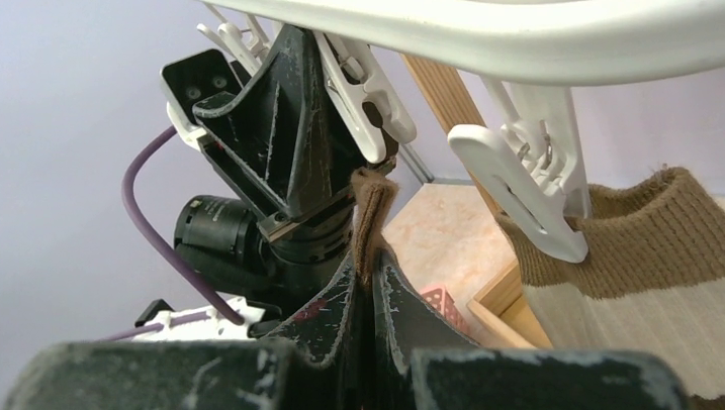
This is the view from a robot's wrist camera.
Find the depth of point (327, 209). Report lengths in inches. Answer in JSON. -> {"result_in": 9.1}
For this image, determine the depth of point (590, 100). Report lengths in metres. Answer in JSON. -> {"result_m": 0.623}
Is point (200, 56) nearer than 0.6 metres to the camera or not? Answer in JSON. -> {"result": true}
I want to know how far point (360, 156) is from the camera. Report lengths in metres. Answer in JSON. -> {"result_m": 0.199}
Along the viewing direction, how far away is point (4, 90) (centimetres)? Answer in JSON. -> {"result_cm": 78.3}
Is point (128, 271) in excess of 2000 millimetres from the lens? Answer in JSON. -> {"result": false}
